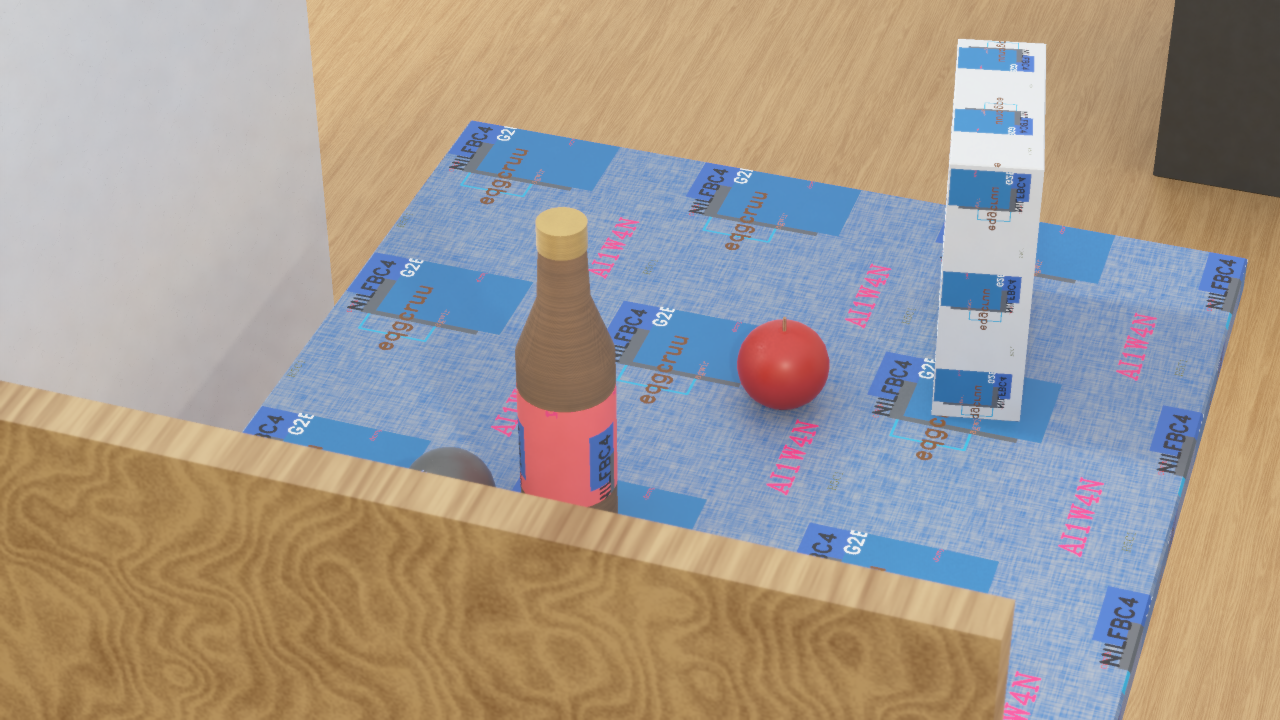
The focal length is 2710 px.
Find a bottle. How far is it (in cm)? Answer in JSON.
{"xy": [566, 376], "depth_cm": 158.8}
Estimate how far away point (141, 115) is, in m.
1.854
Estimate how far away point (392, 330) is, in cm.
186.4
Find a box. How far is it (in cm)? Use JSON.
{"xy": [990, 229], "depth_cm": 169.0}
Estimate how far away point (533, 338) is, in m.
1.589
